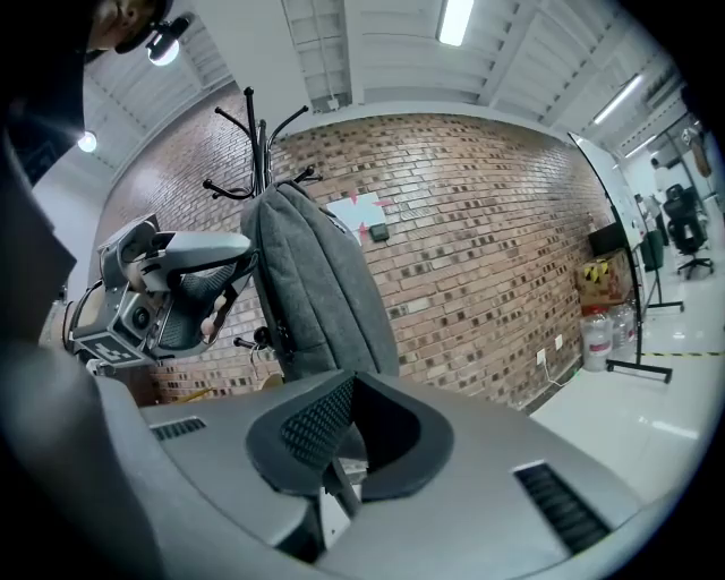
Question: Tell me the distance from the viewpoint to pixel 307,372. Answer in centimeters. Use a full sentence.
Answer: From where the picture was taken, pixel 307,372 is about 15.4 cm away.

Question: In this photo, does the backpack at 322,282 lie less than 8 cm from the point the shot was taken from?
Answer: No.

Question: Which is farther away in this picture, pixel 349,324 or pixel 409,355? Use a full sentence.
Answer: Seen from the camera, of pixel 349,324 and pixel 409,355 the further one is pixel 409,355.

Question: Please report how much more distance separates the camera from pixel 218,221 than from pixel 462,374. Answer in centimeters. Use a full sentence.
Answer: The camera's distance to pixel 218,221 is greater than its distance to pixel 462,374 by 13.6 cm.

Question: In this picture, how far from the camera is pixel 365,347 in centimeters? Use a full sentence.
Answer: Seen from the camera, pixel 365,347 lies at a depth of 17.7 cm.

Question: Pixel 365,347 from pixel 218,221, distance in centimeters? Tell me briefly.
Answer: Pixel 365,347 and pixel 218,221 are 132.7 cm apart.

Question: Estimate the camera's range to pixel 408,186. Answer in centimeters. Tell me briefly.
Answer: The range from the camera to pixel 408,186 is 91.0 cm.

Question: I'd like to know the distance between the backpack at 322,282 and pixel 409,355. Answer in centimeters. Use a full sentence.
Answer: In the real scene, the backpack at 322,282 and pixel 409,355 are separated by 77.4 cm, point to point.

